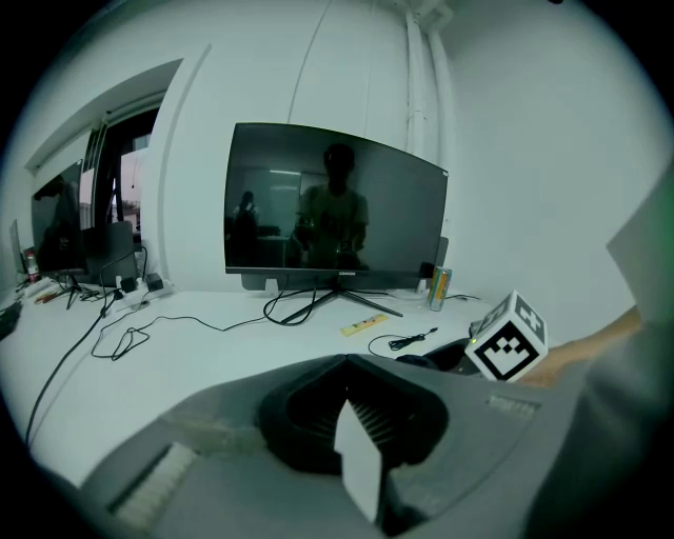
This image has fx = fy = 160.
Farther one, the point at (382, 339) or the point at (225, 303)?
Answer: the point at (225, 303)
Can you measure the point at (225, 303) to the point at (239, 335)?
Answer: 15.8 centimetres
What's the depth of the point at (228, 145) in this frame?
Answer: 38.8 centimetres
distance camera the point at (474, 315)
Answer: 46.1 centimetres
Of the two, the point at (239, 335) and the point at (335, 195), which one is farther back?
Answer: the point at (335, 195)
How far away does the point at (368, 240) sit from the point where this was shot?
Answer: 40.7 centimetres
